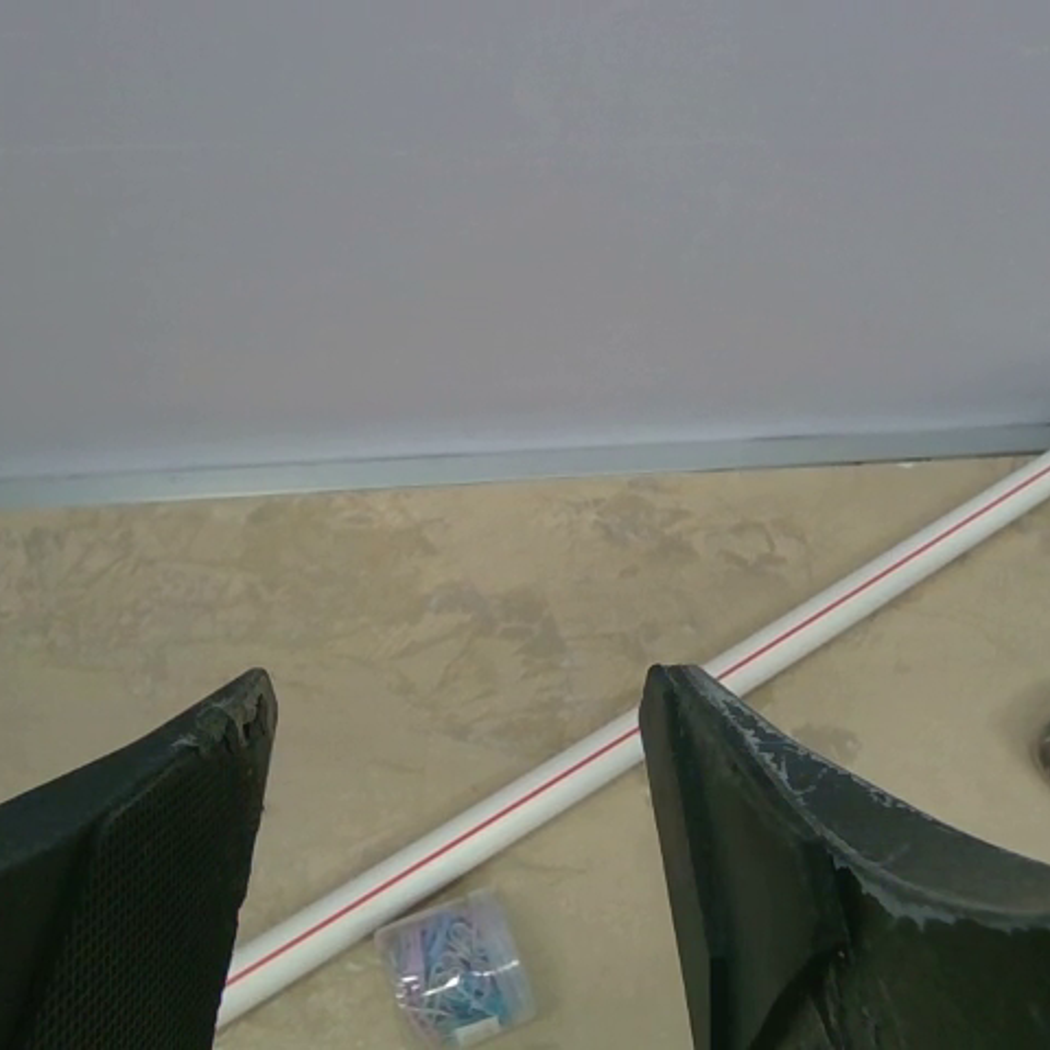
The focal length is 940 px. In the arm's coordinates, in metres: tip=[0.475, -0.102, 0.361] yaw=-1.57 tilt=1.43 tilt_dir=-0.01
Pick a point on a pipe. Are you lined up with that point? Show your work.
Pipe: at (451, 852)
Spot straight below the gripper: (451, 989)
Gap right in the picture ≈ -0.003 m
Gap up in the picture ≈ 0.063 m
Picture right, in the arm's axes = (cos(yaw), sin(yaw)) = (cos(-1.57), sin(-1.57)) = (0.001, -1.000)
Picture up, in the arm's axes = (-sin(yaw), cos(yaw)) = (1.000, 0.001)
Move = gap right × picture right + gap up × picture up = -0.003 × (0.001, -1.000) + 0.063 × (1.000, 0.001) = (0.063, 0.003) m
New position = tip + move = (0.475, -0.102) + (0.063, 0.003) = (0.538, -0.099) m
Distance to move = √(0.063² + 0.003²) = 0.063 m
Lined up (within 0.02 m)? 0.063 ≥ 0.02, so no
